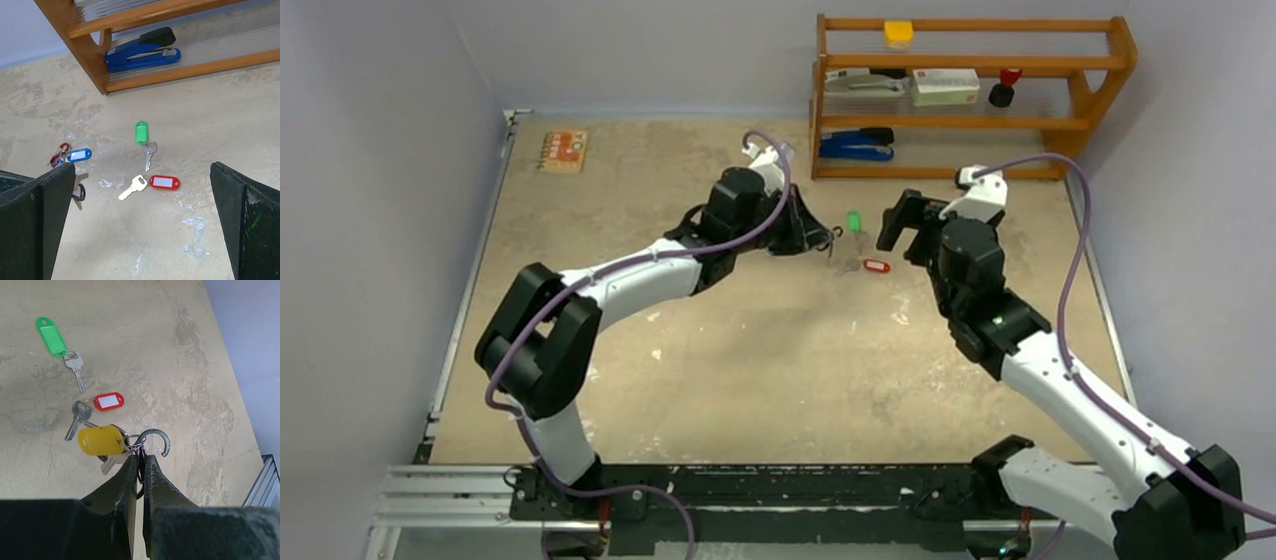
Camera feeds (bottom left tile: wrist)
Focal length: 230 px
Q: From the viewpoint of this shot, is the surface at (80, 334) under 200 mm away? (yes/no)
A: no
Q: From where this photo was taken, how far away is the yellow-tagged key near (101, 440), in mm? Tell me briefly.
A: Depth: 155 mm.
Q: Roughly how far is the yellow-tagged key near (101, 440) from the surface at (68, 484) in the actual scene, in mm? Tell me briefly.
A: 137 mm or so.
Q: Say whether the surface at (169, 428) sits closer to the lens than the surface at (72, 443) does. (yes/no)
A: no
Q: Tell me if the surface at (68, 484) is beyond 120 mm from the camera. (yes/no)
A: yes
